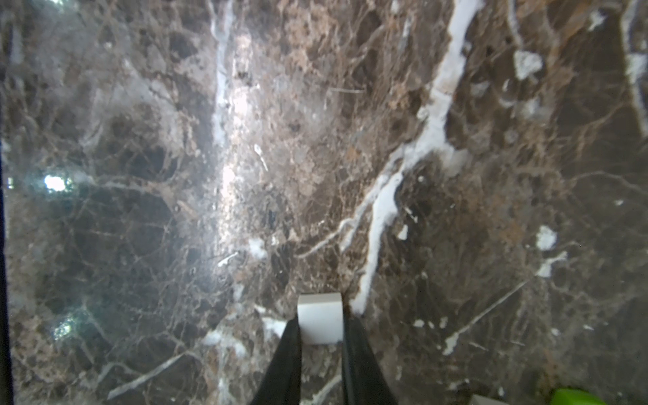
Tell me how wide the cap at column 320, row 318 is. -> 1.8cm.
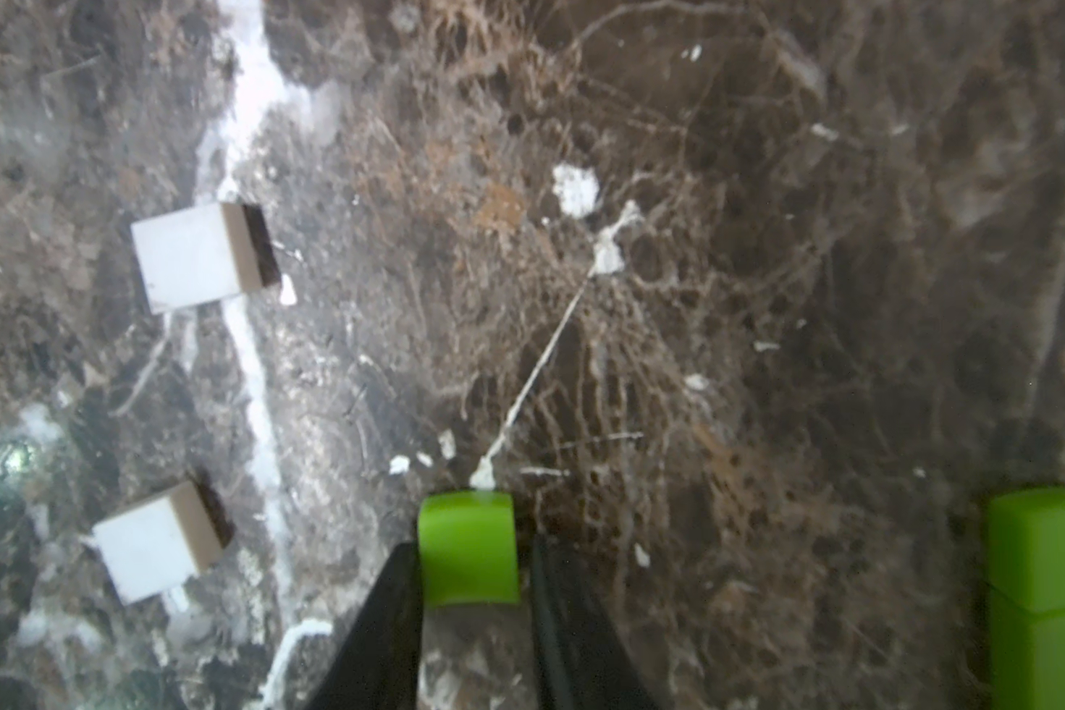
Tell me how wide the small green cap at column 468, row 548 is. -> 1.8cm.
